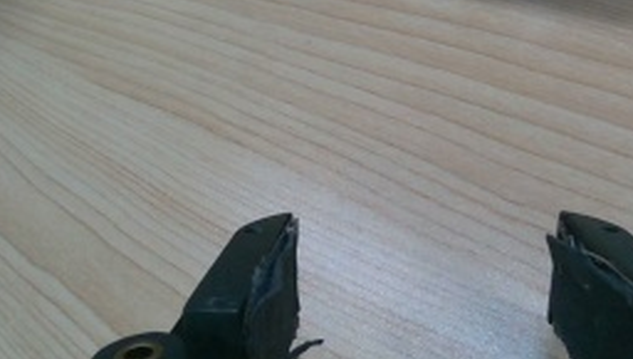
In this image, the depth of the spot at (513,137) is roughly 14.9cm.
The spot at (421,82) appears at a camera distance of 17.3cm.
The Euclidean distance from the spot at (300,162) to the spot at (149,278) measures 5.6cm.
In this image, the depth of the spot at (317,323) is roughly 13.4cm.
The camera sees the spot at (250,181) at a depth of 17.0cm.
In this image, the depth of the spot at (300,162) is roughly 16.8cm.
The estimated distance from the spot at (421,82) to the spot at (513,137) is 3.8cm.
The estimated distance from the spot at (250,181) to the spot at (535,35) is 10.2cm.
